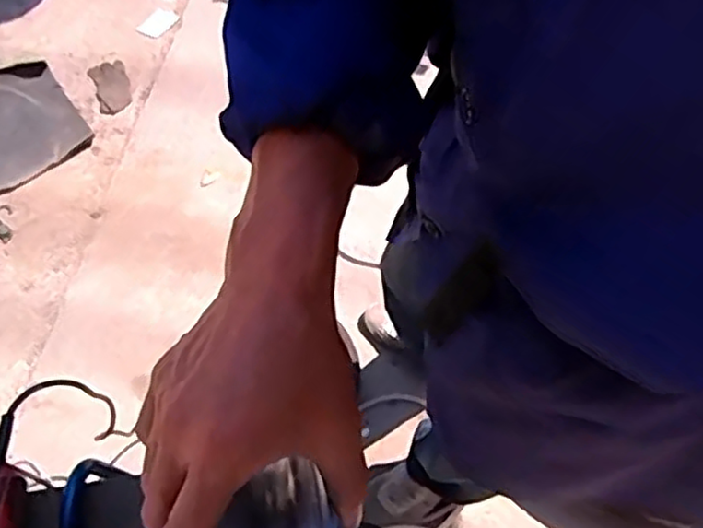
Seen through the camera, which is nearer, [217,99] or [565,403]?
[565,403]

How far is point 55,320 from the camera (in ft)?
4.603

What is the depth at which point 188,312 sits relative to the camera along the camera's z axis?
56.00 inches

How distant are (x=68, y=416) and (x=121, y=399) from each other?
0.347 feet

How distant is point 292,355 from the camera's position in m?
0.314

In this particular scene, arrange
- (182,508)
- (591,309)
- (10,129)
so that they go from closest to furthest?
(182,508)
(591,309)
(10,129)

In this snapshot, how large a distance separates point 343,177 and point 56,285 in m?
1.280

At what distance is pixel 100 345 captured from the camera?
54.50 inches

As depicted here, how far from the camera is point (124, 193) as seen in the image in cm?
155.3

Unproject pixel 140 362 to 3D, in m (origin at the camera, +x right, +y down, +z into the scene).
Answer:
(-0.440, 0.205, 1.367)

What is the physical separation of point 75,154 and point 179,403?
1.459 m

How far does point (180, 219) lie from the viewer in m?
1.535

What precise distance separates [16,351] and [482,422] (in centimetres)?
110.5

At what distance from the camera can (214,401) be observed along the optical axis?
29.8 cm

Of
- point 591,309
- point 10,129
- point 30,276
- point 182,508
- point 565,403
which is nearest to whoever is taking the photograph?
point 182,508

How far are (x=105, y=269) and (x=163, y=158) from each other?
12.00 inches

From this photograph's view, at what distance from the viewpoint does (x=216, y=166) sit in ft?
5.230

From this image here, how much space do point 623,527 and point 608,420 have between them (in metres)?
0.684

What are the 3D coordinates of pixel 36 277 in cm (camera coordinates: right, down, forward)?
(-69.5, 3.1, 143.6)

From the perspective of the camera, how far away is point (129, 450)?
4.227ft

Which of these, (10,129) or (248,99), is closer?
(248,99)

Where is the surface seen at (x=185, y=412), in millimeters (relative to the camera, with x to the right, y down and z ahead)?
(-77, 69, 304)

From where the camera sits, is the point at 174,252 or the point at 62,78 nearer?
the point at 174,252
